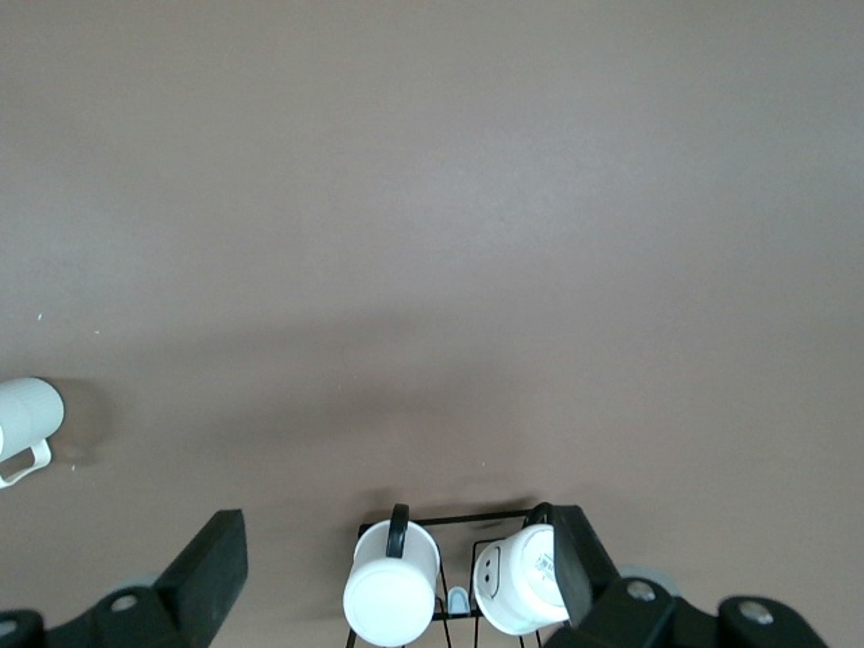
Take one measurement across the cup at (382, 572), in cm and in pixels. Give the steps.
True size ≈ 8.1 cm
Edge pixels: (353, 565), (434, 586)
Size in the image = sqrt((434 - 353)^2 + (586 - 565)^2) = 84 px
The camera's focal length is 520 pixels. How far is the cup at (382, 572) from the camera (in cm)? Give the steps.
Distance from the camera = focal length * true size / size in the image = 520 * 8.1 / 84 = 50.1 cm
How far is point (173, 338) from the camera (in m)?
0.604
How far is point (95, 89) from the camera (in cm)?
56.1
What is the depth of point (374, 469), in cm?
62.8
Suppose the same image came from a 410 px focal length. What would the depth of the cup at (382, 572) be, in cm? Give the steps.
Distance from the camera = focal length * true size / size in the image = 410 * 8.1 / 84 = 39.5 cm
